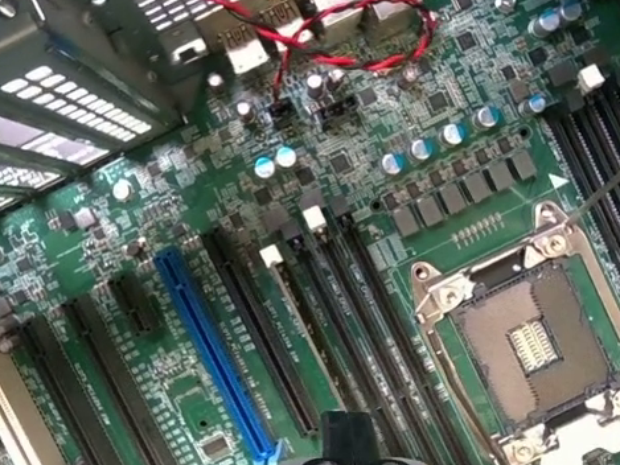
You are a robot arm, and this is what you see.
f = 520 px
The surface at x=11, y=418 lies at roughly 19.7 centimeters from the camera.
The surface at x=510, y=110 sits 21.1 centimeters from the camera.
The actual distance between the surface at x=31, y=283 and the surface at x=510, y=110 is close to 20.8 centimeters.
By my estimate, the surface at x=320, y=186 is 21.1 centimeters from the camera.
Of the surface at x=410, y=16 and the surface at x=23, y=126, nearest the camera position is the surface at x=23, y=126.
The surface at x=31, y=283 appears at a camera distance of 21.1 centimeters.
From the lens, the surface at x=283, y=414 is about 21.4 centimeters away.
